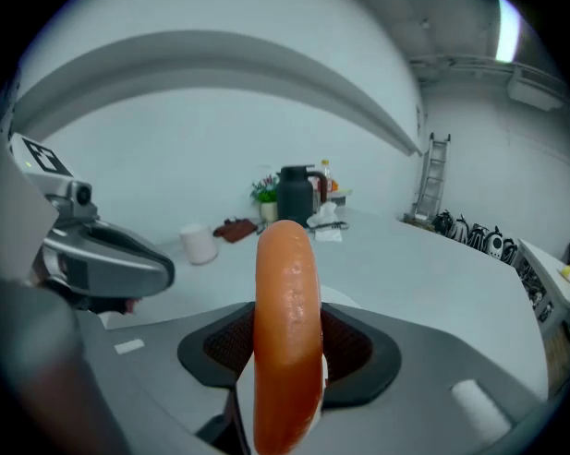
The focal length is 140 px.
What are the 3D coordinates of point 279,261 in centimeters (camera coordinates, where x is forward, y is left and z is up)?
(9.8, 0.4, -2.5)

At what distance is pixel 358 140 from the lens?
89.6 cm

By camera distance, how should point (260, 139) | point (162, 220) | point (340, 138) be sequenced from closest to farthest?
1. point (162, 220)
2. point (260, 139)
3. point (340, 138)

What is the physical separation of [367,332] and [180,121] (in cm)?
67.9

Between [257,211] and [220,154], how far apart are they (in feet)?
0.966

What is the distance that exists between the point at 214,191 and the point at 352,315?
589 mm

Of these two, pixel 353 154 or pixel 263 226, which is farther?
pixel 353 154

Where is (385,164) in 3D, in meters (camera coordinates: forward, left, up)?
(1.223, -1.067, 0.677)

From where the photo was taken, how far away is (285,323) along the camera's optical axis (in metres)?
0.079

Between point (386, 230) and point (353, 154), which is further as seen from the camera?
point (353, 154)

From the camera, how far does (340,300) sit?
0.201 m

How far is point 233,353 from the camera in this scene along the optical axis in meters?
0.064

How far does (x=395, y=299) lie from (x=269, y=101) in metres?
0.816

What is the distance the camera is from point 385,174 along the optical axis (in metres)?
1.264

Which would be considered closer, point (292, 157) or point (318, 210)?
point (318, 210)

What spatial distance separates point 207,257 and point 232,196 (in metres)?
0.311

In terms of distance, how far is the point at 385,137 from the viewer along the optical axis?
1.115 metres

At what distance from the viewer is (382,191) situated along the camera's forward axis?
4.310 feet

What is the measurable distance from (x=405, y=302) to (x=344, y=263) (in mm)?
157

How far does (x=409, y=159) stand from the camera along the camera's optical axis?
165.7cm

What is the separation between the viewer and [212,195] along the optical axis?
0.521 meters

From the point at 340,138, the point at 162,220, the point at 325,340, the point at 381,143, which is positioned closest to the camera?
the point at 325,340

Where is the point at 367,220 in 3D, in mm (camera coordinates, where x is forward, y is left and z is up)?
(568, -366, 34)
